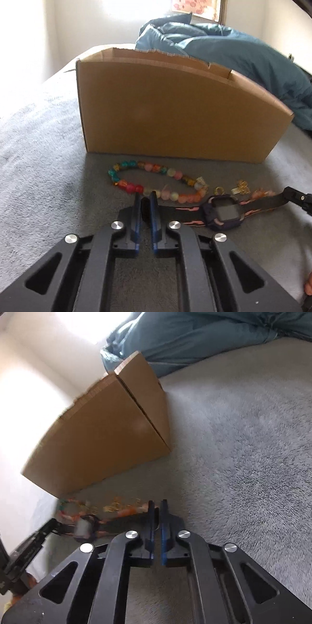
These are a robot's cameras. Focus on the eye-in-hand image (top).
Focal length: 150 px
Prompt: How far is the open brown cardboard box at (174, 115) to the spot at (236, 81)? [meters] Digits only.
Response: 0.267

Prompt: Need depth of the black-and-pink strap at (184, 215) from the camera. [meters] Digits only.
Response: 0.133

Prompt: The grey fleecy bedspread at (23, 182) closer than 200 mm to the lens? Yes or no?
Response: Yes

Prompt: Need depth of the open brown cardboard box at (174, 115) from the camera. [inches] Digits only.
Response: 5.6

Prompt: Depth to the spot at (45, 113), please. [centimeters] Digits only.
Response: 22.1

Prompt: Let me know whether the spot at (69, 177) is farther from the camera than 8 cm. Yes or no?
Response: Yes

